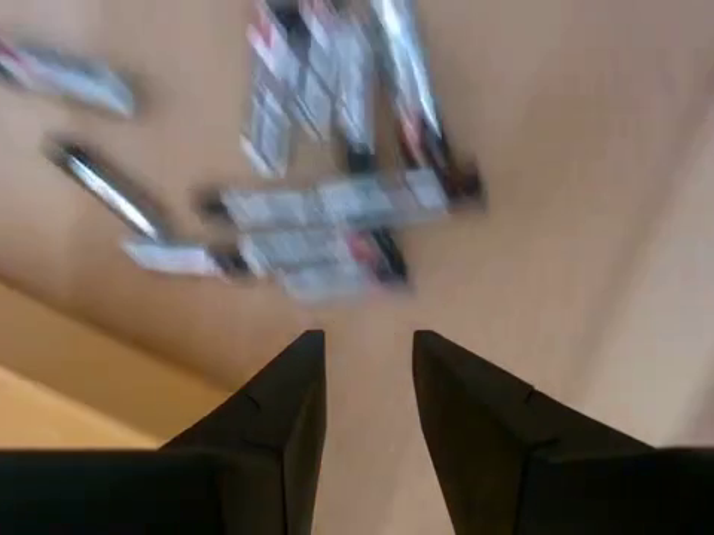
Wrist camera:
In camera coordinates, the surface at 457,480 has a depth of 84 mm.
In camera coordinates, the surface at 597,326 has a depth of 168 mm.
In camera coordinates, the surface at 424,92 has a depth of 140 mm.
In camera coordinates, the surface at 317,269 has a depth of 165 mm.
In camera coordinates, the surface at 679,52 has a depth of 143 mm.
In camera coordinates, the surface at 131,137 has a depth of 154 mm.
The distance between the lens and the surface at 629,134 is 150 mm.
